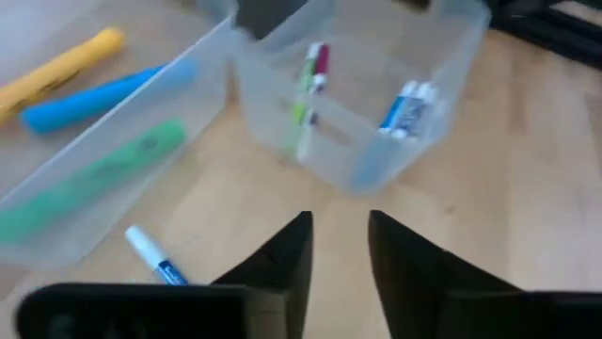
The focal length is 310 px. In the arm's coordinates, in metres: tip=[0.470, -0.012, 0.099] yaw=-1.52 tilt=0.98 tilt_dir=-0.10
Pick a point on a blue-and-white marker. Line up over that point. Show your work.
Blue-and-white marker: at (155, 259)
Where the gripper would land: (285, 293)
Gap right in the picture ≈ -0.080 m
Gap up in the picture ≈ 0.015 m
Picture right, in the arm's axes = (cos(yaw), sin(yaw)) = (cos(-1.52), sin(-1.52)) = (0.051, -0.999)
Picture up, in the arm's axes = (-sin(yaw), cos(yaw)) = (0.999, 0.051)
Move = gap right × picture right + gap up × picture up = -0.080 × (0.051, -0.999) + 0.015 × (0.999, 0.051) = (0.011, 0.081) m
Goal = tip + move = (0.470, -0.012) + (0.011, 0.081) = (0.481, 0.069) m
Distance to move = √(0.011² + 0.081²) = 0.082 m
Already lined up (within 0.02 m)? 0.082 ≥ 0.02, so no
